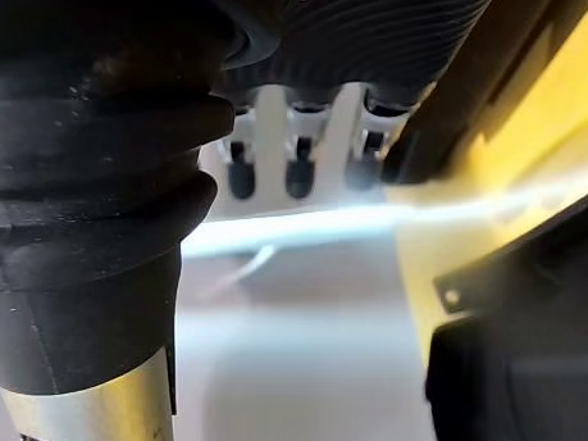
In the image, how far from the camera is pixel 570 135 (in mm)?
161

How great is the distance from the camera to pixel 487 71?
0.173m

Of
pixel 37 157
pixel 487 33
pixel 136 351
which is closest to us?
pixel 37 157

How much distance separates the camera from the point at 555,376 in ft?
0.471

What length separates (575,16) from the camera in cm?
15.3

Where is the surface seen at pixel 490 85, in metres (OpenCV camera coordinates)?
(0.084, -0.059, 0.184)

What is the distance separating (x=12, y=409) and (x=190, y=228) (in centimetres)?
5.9

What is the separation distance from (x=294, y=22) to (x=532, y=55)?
0.133 metres

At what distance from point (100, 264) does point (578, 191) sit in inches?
6.64

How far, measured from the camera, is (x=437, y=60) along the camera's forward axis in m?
0.111

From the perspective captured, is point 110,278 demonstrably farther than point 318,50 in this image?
No

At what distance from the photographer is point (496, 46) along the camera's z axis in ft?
0.525

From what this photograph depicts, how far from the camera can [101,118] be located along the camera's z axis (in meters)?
0.047

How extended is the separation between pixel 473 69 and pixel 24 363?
187 millimetres

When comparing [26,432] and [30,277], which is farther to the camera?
[26,432]

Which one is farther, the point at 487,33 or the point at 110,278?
the point at 487,33

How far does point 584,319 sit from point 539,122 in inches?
3.33

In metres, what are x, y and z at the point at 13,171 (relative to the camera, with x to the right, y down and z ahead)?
(-0.037, -0.007, 0.047)

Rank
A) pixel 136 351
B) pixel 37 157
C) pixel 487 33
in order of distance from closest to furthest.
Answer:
pixel 37 157 < pixel 136 351 < pixel 487 33

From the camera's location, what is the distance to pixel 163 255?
71 millimetres

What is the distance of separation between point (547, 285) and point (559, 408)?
0.143 ft

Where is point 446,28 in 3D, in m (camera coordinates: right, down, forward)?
(0.034, -0.043, 0.095)

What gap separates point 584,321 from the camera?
0.133 metres
